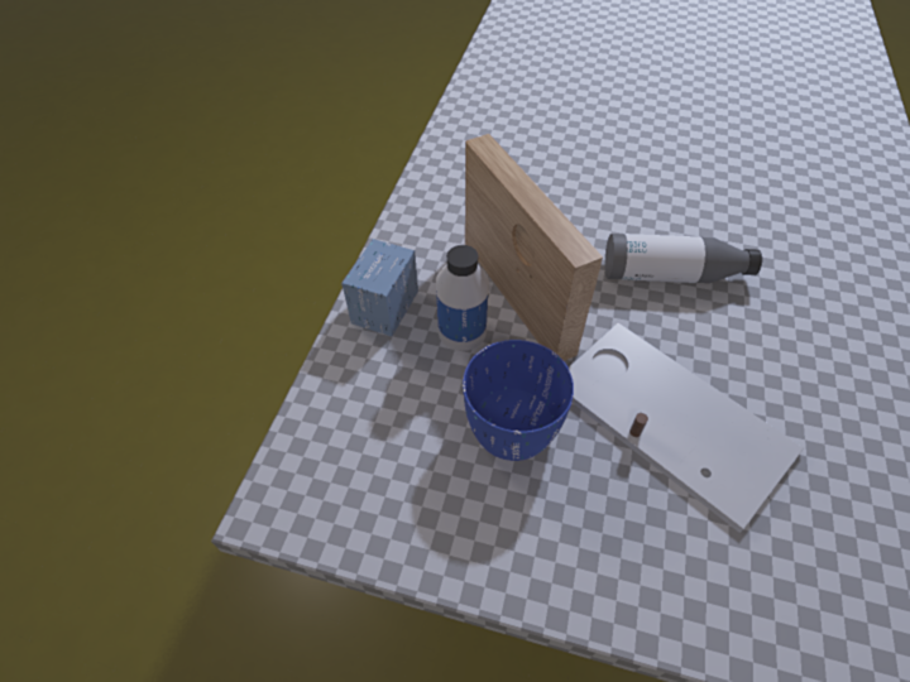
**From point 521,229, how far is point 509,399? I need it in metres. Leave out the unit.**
0.169

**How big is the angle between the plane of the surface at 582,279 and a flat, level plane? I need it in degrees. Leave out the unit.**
90

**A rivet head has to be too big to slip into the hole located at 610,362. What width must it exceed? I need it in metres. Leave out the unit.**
0.037

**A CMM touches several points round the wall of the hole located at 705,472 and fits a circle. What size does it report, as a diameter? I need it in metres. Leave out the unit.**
0.010

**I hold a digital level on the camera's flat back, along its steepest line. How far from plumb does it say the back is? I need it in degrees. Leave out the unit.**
53

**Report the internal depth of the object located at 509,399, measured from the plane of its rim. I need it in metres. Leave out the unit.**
0.069

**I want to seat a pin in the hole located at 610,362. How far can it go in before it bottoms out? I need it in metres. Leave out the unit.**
0.005

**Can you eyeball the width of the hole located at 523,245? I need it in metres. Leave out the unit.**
0.043

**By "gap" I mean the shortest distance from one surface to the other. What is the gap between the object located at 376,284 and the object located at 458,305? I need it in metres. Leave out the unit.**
0.042

